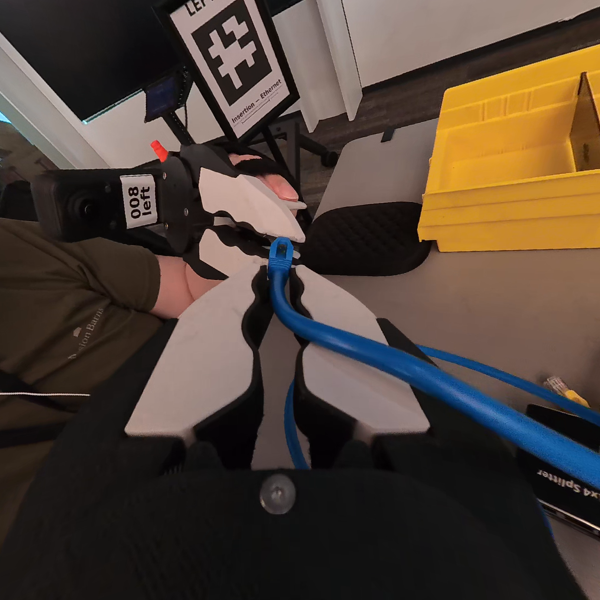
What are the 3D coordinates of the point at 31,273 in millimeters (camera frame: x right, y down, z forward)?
(-298, -30, 312)

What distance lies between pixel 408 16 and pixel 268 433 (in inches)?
110.41

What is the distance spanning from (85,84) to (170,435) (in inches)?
87.06

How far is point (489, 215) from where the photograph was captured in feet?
0.993

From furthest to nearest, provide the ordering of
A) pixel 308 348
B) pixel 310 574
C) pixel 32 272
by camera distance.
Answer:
pixel 32 272 > pixel 308 348 > pixel 310 574

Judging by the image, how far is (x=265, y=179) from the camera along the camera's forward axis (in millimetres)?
203

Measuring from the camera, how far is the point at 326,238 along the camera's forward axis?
445 millimetres

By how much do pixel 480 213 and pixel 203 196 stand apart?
0.872ft

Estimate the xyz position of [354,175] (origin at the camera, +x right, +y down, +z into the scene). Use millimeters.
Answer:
(98, -232, 548)

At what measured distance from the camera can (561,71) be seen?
0.345 meters

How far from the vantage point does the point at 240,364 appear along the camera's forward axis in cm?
8.0

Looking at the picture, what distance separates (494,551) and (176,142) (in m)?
3.654

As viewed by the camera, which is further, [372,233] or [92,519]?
[372,233]

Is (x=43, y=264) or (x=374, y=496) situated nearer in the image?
(x=374, y=496)

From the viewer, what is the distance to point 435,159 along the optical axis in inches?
15.97

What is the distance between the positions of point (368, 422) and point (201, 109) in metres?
3.390

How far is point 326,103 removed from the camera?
94.82 inches

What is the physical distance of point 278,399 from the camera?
0.346 meters

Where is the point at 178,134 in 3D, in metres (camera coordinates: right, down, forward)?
(-0.745, -1.009, 1.724)

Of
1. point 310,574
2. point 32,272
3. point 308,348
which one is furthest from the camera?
point 32,272

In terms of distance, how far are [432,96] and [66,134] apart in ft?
13.157

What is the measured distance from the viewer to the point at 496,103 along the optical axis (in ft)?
1.265

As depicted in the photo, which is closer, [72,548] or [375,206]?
[72,548]
